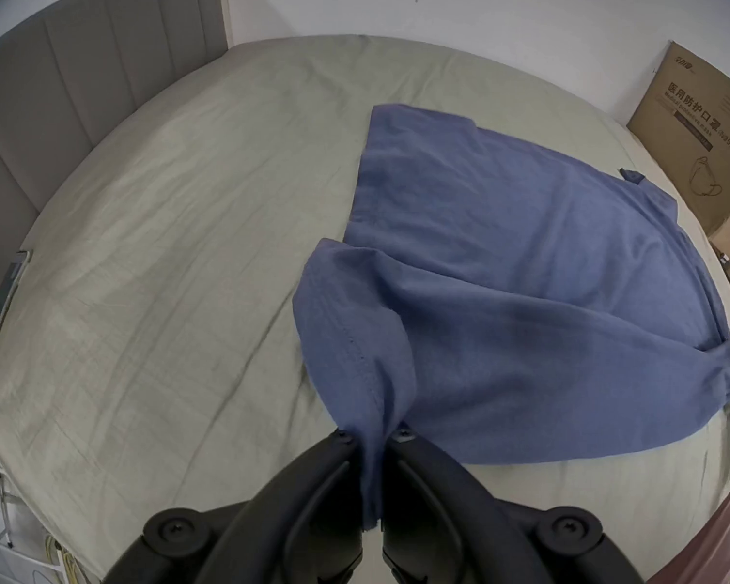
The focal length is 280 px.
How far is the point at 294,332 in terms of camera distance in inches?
6.08

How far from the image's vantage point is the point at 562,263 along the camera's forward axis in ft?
0.645

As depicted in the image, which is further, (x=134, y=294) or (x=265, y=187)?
(x=265, y=187)

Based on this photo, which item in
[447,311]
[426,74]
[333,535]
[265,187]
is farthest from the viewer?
[426,74]

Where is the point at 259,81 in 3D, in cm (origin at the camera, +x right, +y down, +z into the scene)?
(-17.8, -35.8, 35.6)

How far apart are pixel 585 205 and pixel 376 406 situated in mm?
331

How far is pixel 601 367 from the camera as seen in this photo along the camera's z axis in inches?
5.83

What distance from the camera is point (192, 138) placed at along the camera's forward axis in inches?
10.36

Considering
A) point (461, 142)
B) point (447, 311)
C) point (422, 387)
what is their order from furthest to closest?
1. point (461, 142)
2. point (447, 311)
3. point (422, 387)

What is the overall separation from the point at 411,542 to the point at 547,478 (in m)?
0.118

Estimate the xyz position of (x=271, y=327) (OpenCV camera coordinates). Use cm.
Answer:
(-5.5, 2.0, 15.5)

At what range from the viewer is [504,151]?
273 millimetres

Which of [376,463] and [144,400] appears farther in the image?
[144,400]

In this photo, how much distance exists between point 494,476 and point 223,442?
0.152m

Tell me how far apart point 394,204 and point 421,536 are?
0.673 ft

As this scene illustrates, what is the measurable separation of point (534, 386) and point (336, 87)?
0.431 metres

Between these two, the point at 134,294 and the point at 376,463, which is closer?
the point at 376,463

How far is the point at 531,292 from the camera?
0.178m

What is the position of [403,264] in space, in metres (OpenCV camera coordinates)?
(0.025, -0.018, 0.175)

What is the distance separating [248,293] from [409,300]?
100 millimetres

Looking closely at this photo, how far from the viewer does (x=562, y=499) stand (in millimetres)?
109

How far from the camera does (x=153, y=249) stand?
0.180 meters

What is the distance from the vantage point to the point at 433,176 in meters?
0.231
